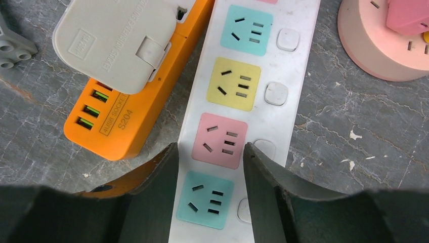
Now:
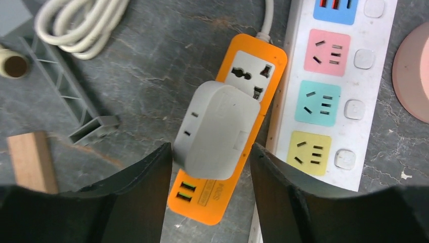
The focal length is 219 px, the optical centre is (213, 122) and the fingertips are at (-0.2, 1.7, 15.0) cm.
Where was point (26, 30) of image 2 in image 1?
out of view
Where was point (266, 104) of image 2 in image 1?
[189, 25]
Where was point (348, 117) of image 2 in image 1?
[280, 47]
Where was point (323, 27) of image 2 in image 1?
out of view
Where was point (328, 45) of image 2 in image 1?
out of view
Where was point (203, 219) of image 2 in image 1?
[103, 153]
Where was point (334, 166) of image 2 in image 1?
[263, 101]
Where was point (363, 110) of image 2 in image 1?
[298, 40]
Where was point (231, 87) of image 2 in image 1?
out of view
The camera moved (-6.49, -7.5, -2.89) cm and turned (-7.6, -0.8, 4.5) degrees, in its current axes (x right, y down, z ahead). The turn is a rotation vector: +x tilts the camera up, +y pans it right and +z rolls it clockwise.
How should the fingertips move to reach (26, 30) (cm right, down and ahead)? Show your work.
Match in image 1: out of view, so can't triangulate
Estimated depth ≈ 18.3 cm
Right of the camera ≈ -15.8 cm
Down from the camera ≈ -7.8 cm
Offset = (right, down, depth) - fingertips = (-15.8, -7.8, 18.3) - (-0.2, 1.7, 15.0) = (-15.6, -9.5, 3.3) cm
Between the fingers? no
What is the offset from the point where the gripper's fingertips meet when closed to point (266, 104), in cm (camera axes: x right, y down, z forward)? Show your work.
Match in image 1: (189, 25)
Lens distortion: small
Without the rotation = (189, 25) rotated by (7.6, 0.8, -4.5) degrees = (181, -10)
Parallax in y = -10 - 104 = -114 px
Pixels from centre = -10 - 122 = -132 px
Depth = (focal length · move down - pixels from centre · move ahead) / parallax = (219 · (-7.5) - (-132) · (-2.89)) / (-114) = (-1642.5 - 381.48) / (-114) = -2023.98 / (-114) = 17.8 cm
Right of the camera = (x - centre x) · depth / focal length = (266 - 213) · 17.8 / 219 = 4.3 cm
Down from the camera = (y - centre y) · depth / focal length = (104 - 122) · 17.8 / 219 = -1.5 cm
Offset = (right, down, depth) - fingertips = (4.3, -1.5, 17.8) - (-0.2, 1.7, 15.0) = (4.5, -3.2, 2.8) cm
Between the fingers? no
